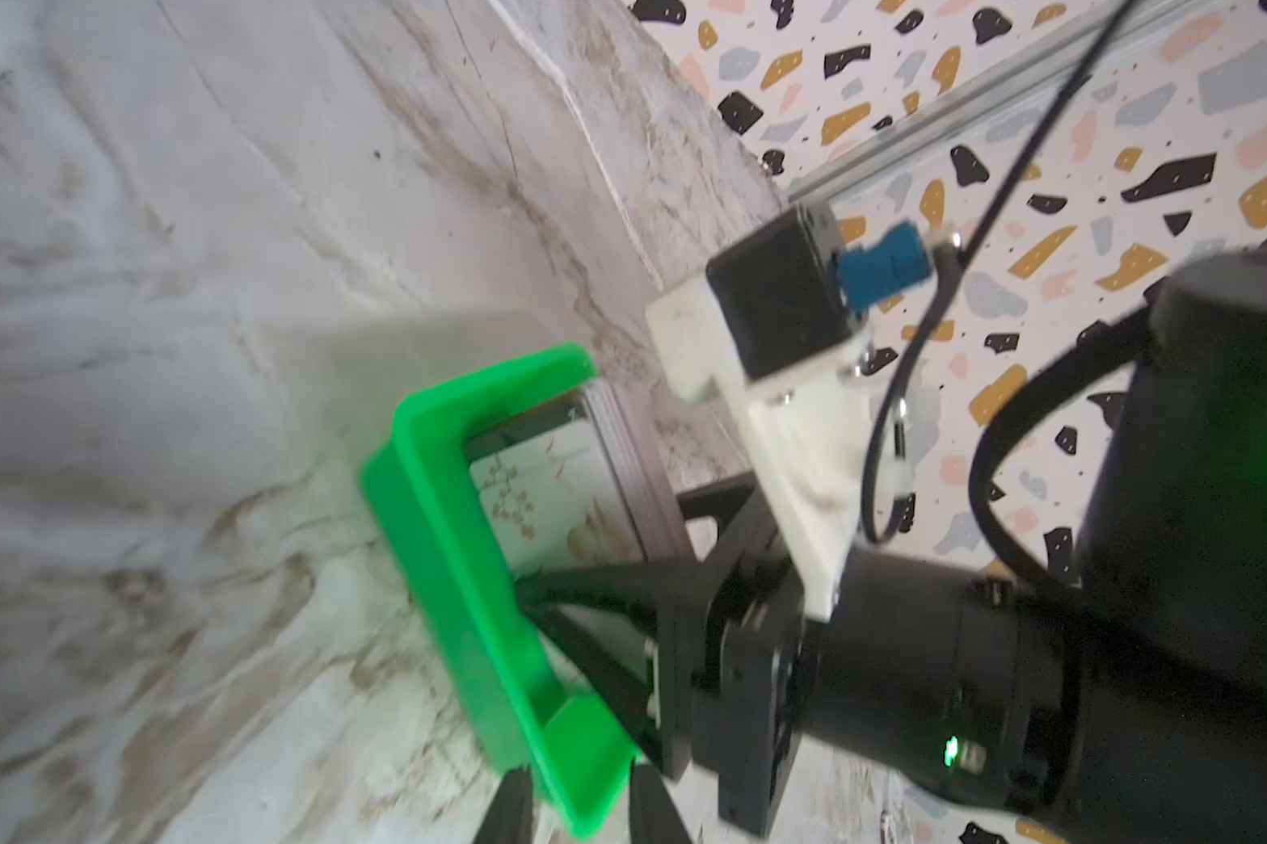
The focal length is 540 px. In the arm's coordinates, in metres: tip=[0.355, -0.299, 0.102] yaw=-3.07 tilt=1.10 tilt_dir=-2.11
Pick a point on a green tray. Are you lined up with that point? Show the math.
Green tray: at (506, 709)
Spot straight below the gripper: (331, 773)
Offset right in the image ≈ 0.039 m
Offset up in the image ≈ 0.015 m
Image right, in the arm's axes = (cos(yaw), sin(yaw)) = (cos(-3.07), sin(-3.07)) = (-0.997, -0.072)
Image up, in the arm's axes = (-sin(yaw), cos(yaw)) = (0.072, -0.997)
Move = offset right * image right + offset up * image up = 0.039 * (-0.997, -0.072) + 0.015 * (0.072, -0.997) = (-0.038, -0.018) m
Target = tip + move = (0.355, -0.299) + (-0.038, -0.018) = (0.317, -0.317) m
Length of the move = sqrt((-0.038)^2 + (-0.018)^2) = 0.042 m
Lined up (within 0.02 m)? 0.042 >= 0.02, so no
